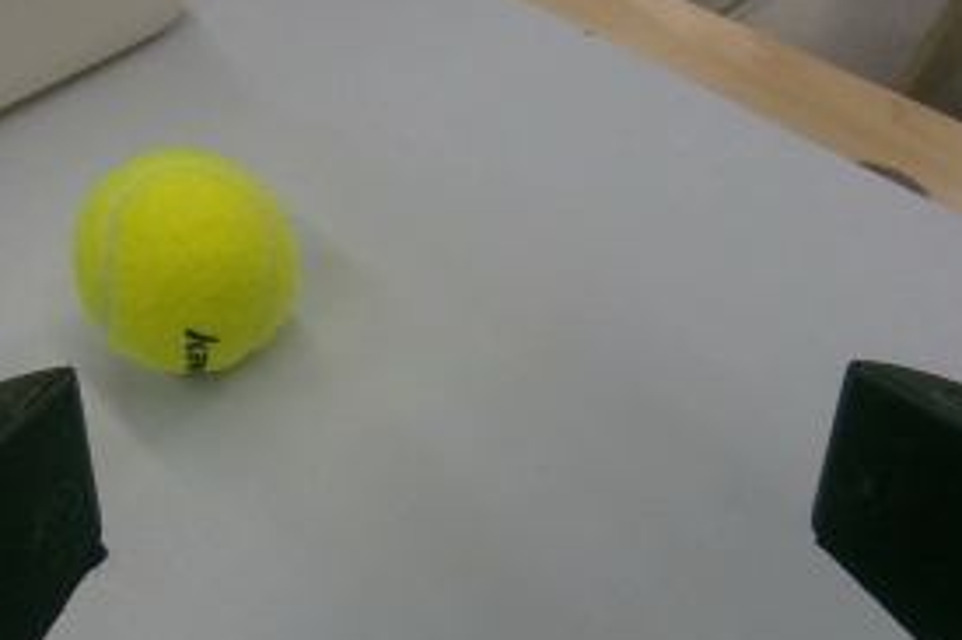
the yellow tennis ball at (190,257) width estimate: 6 centimeters.
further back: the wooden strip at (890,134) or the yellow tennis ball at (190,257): The wooden strip.
